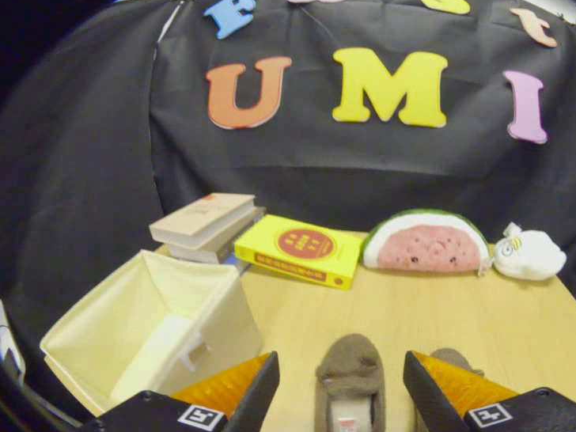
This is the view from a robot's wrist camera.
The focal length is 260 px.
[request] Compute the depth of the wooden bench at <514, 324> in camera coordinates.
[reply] around 28.7 cm
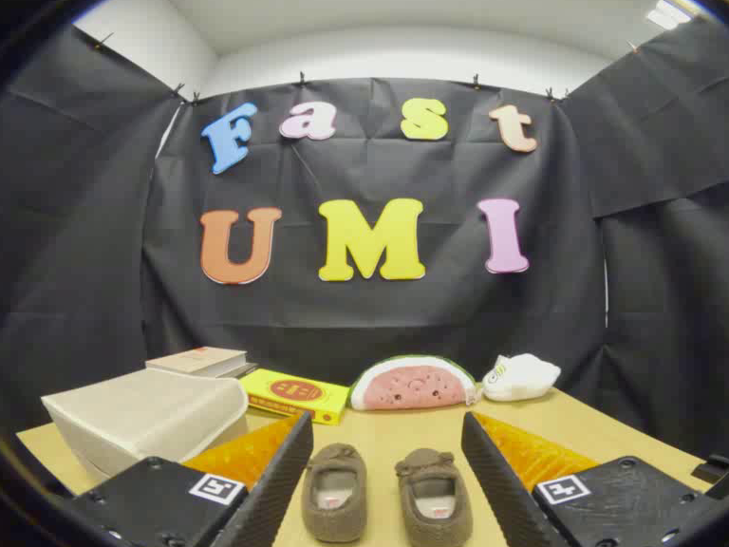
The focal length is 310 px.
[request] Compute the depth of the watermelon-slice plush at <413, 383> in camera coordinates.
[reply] around 64.3 cm
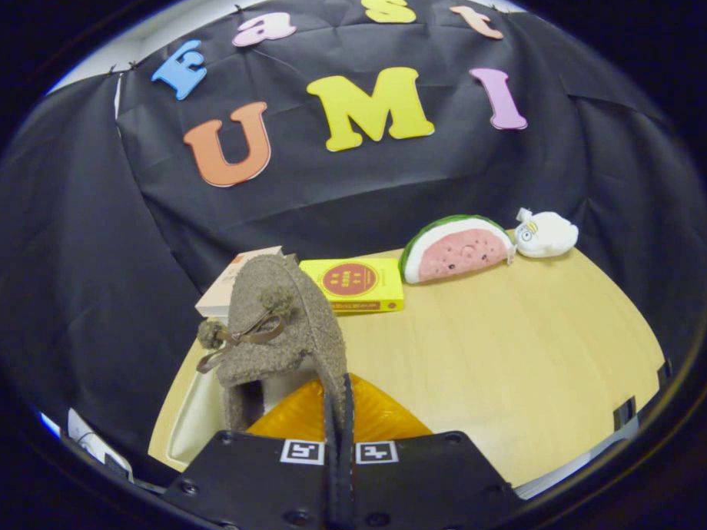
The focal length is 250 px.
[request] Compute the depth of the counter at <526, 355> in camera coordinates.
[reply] around 34.0 cm
